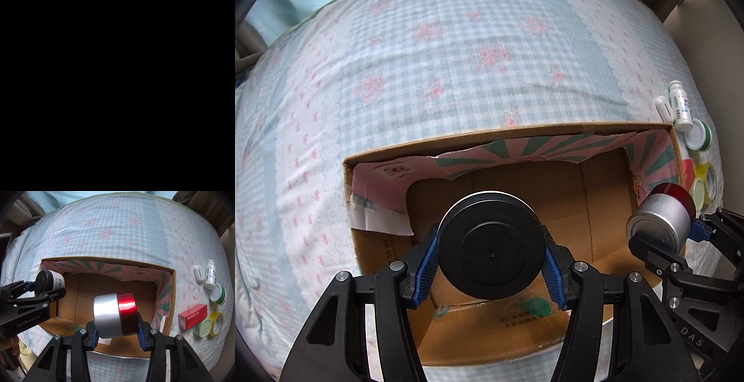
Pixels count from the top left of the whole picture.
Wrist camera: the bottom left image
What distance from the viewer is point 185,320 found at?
0.175 metres

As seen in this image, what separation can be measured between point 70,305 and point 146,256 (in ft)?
0.865

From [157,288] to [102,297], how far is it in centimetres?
16.5

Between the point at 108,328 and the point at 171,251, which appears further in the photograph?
the point at 171,251

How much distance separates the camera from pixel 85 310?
23.8cm

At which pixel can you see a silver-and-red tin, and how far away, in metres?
(114, 313), 0.083 metres

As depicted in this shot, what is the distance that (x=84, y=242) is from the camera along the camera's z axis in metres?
0.258

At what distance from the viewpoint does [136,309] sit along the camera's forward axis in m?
0.086

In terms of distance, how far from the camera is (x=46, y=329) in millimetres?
148

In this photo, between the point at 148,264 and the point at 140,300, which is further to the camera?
the point at 140,300

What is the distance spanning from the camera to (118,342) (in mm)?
165

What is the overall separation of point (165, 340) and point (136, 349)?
0.102 metres

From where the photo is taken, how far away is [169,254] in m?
0.224

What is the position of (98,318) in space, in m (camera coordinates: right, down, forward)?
(-0.018, 0.025, 0.082)

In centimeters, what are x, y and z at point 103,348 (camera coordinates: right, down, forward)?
(-2.6, 10.5, 14.2)

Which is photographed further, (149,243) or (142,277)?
(149,243)

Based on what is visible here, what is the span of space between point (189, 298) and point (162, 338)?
236 millimetres

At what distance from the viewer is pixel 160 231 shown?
0.231 meters
